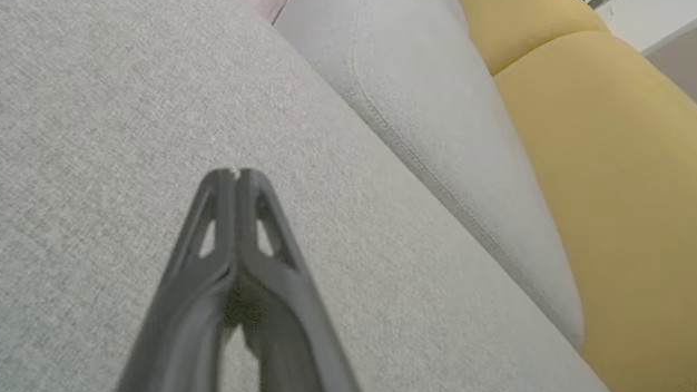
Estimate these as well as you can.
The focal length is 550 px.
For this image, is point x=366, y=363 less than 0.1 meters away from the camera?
no
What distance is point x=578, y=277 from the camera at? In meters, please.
0.991
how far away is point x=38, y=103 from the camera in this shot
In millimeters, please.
170
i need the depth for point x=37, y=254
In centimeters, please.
14.6
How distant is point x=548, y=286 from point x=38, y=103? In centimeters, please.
74.0
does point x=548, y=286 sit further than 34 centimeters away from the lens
yes
